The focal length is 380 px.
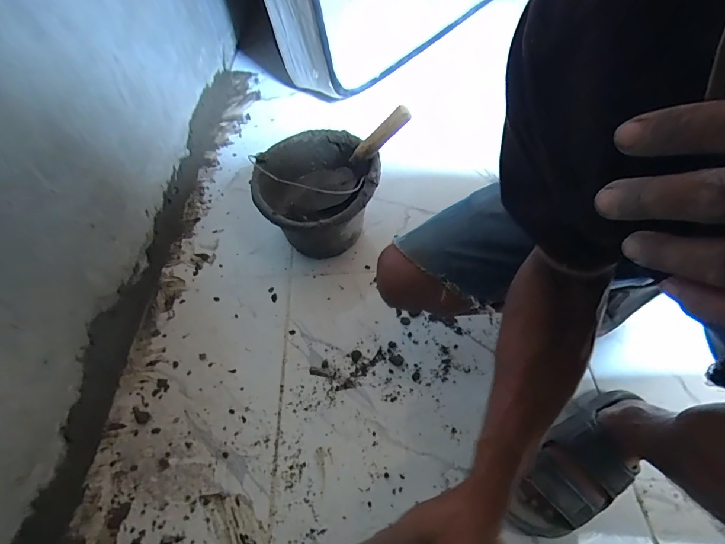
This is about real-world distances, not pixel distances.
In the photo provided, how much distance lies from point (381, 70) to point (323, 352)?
865 millimetres

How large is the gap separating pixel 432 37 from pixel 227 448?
49.35 inches

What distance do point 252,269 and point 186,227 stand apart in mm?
198

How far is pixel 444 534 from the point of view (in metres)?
0.331

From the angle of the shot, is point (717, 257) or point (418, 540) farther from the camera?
point (418, 540)

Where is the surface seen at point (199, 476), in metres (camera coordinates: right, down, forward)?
(-0.236, 0.296, 0.551)

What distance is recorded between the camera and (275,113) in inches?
42.17

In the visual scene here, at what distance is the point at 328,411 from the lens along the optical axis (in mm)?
598

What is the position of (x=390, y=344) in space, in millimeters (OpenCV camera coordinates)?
(48, 124, 656)

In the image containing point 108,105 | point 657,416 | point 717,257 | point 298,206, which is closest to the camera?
point 717,257

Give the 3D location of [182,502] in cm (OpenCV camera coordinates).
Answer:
(-25.2, 32.2, 53.1)

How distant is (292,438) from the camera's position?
0.577 meters

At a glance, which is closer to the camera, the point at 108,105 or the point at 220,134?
the point at 108,105

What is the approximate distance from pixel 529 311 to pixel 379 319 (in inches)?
13.95

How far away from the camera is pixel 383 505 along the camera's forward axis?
1.721 feet

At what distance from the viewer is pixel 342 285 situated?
0.729m

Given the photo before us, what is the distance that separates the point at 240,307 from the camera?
70.5cm

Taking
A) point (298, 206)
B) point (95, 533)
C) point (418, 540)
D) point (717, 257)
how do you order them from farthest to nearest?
point (298, 206)
point (95, 533)
point (418, 540)
point (717, 257)

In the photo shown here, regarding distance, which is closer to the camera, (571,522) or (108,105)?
(571,522)

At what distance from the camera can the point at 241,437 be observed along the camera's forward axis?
0.578 meters

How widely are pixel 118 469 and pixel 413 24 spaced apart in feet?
4.100

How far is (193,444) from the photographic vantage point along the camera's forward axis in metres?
0.573

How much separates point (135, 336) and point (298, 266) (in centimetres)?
31.3
